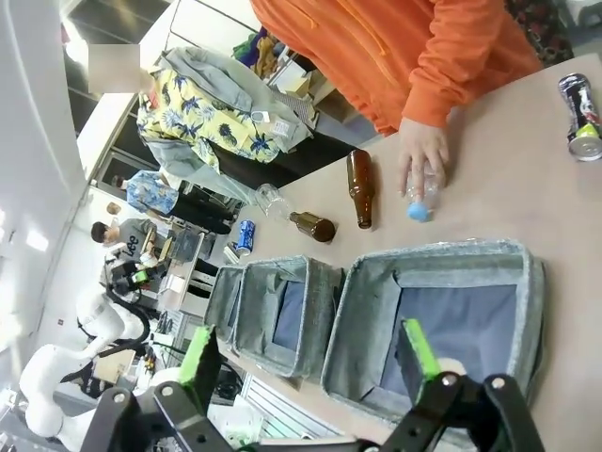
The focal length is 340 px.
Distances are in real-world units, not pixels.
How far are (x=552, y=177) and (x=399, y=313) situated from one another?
0.989 ft

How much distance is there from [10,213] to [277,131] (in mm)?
3126

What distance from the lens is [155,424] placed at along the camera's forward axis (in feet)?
0.29

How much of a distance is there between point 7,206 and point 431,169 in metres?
3.59

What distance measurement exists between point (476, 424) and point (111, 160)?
624.8cm

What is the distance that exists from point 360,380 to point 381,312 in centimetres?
11.5

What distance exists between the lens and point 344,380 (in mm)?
477

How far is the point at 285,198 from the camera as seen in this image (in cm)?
108.9

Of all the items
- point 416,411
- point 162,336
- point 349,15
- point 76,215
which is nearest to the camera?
point 416,411

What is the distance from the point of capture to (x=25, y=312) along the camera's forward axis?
3454 mm

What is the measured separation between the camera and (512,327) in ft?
1.09

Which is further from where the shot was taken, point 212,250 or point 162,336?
point 212,250

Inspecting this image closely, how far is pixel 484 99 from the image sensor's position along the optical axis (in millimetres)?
495

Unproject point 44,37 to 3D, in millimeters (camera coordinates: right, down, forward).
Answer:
(-2104, -1606, 1854)

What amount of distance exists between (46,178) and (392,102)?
4.12 m

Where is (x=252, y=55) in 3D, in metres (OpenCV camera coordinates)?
(-0.317, -1.165, 2.000)

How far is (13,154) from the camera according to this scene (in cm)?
221.0

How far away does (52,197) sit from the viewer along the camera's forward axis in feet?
11.80

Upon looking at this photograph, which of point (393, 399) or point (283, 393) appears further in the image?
point (283, 393)

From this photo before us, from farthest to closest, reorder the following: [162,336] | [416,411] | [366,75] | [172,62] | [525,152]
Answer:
1. [162,336]
2. [172,62]
3. [366,75]
4. [525,152]
5. [416,411]

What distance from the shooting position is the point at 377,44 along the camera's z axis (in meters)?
0.53

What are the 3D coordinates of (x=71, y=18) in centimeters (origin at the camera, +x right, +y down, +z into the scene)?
(-293.0, -274.3, 297.6)
